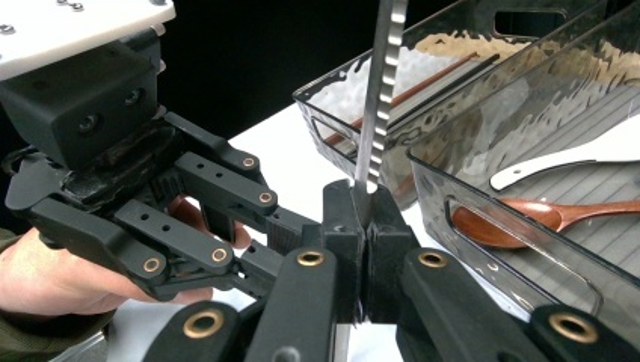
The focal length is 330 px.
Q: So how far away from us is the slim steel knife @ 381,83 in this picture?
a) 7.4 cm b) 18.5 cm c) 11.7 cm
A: a)
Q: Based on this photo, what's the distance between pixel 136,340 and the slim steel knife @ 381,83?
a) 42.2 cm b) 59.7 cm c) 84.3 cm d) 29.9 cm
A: d)
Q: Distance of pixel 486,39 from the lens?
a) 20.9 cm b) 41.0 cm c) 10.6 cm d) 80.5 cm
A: b)
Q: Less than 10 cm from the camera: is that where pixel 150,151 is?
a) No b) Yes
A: a)
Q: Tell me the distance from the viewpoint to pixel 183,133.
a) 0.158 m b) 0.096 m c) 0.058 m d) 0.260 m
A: a)
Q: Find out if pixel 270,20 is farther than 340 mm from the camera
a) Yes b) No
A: a)
